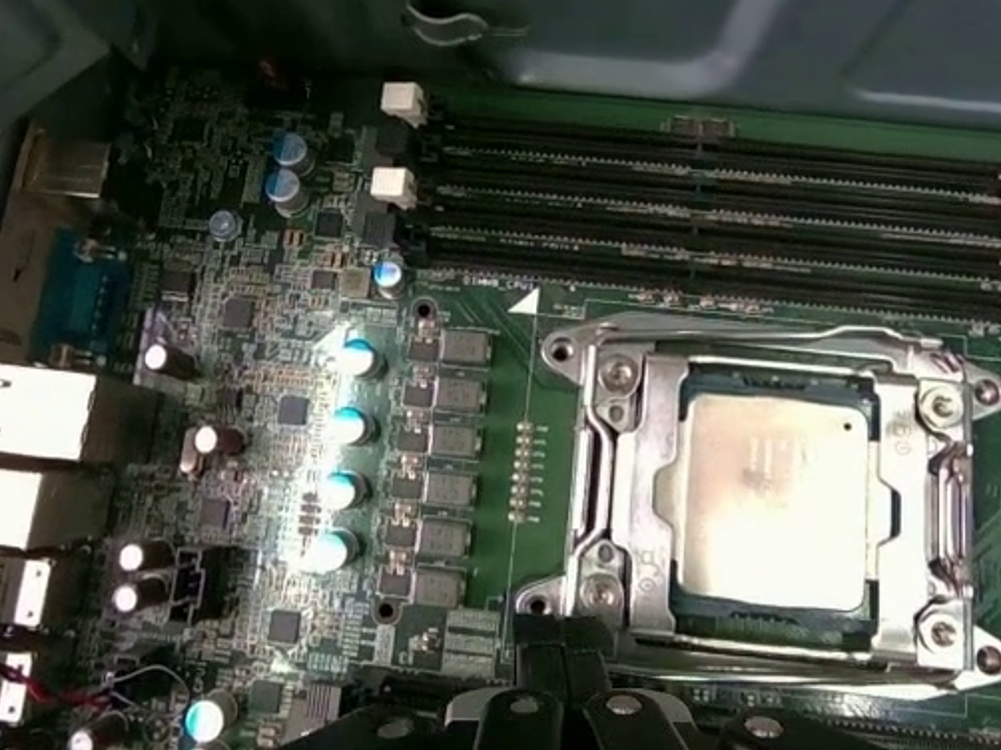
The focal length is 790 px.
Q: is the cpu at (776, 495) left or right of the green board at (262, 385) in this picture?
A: Right
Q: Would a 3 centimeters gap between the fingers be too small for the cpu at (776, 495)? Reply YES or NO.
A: YES
